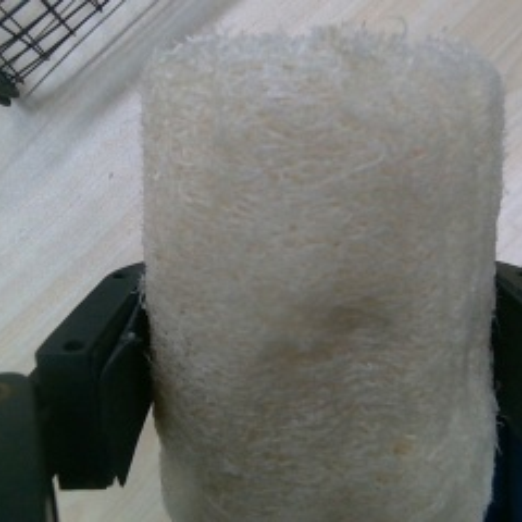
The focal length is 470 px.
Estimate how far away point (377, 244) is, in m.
0.065
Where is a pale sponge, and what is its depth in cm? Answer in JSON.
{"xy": [325, 133], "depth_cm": 6.0}
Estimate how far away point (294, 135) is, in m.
0.061
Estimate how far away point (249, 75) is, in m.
0.060
